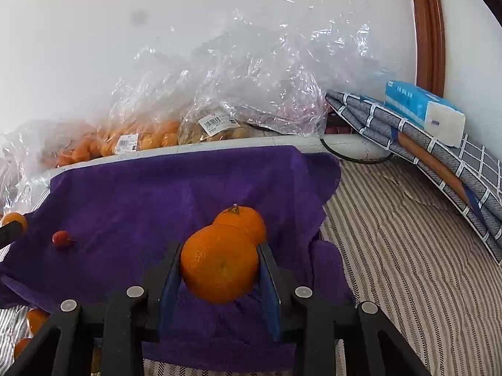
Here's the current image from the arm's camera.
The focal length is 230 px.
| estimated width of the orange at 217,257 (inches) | 1.5 |
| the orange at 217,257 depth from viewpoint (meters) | 0.099 |
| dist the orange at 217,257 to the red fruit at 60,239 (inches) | 8.3 |
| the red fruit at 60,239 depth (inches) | 8.2 |
